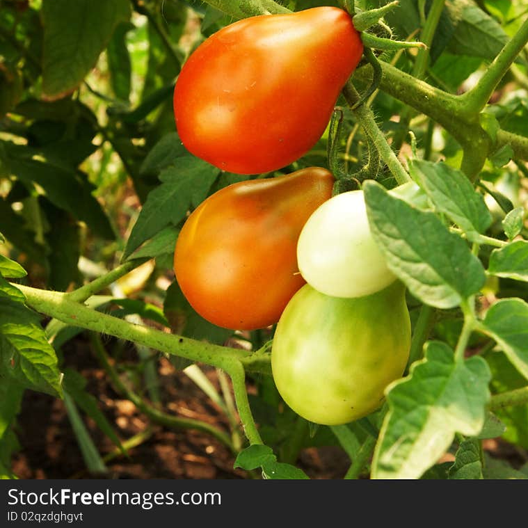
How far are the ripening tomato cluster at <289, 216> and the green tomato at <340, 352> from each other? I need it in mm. The Euclidean distance from the ripening tomato cluster at <289, 216> to the green tomato at <340, 352> measures 60mm.
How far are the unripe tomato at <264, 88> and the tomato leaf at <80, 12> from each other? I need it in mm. The Euclidean distance from the unripe tomato at <264, 88> to the tomato leaf at <80, 12> measures 219mm.
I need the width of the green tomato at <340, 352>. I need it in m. The physical width of the green tomato at <340, 352> comes out to 0.043m.
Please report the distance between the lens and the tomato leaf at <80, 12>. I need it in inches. Along the camera's viewing axis, the tomato leaf at <80, 12> is 20.8in out.
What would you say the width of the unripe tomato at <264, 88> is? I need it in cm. A grasp on the unripe tomato at <264, 88> requires a jaw opening of about 4.4cm.
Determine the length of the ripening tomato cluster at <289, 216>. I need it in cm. From one end to the other, the ripening tomato cluster at <289, 216> is roughly 12.0cm.
